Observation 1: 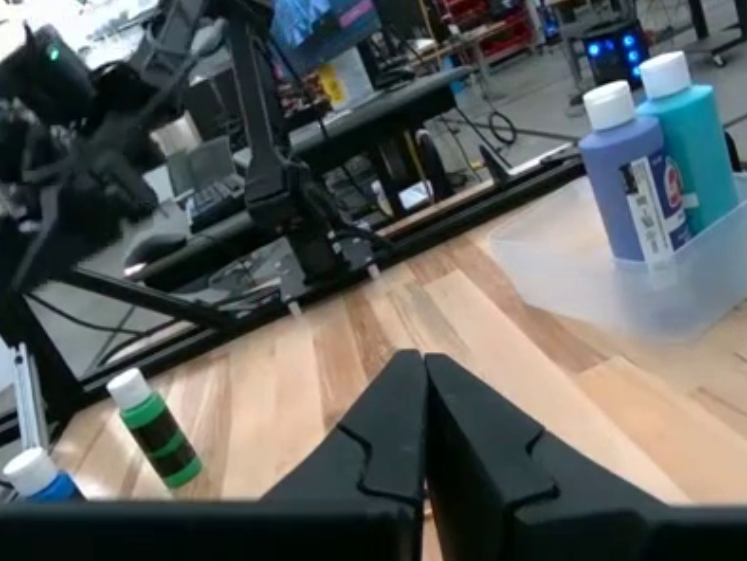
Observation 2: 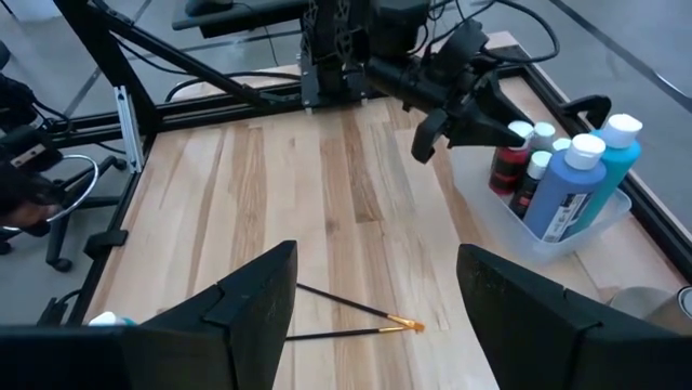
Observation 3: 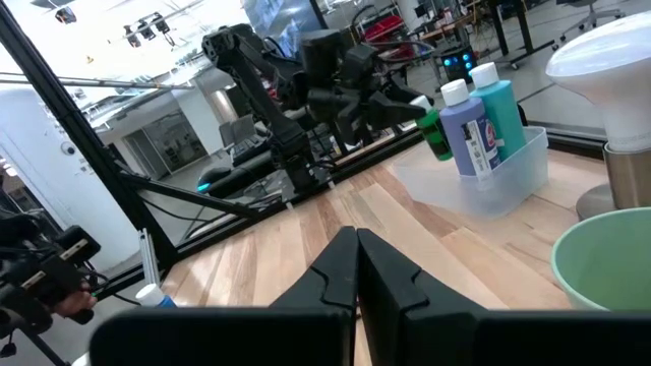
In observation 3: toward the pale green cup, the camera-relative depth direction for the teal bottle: closer
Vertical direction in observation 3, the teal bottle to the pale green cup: down.
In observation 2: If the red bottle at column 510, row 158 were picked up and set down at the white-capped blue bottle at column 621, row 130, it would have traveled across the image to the right.
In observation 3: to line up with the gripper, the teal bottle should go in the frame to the left.
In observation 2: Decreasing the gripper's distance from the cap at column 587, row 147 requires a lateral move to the right.
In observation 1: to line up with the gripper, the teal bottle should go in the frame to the left.
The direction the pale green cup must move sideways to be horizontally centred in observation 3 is left.
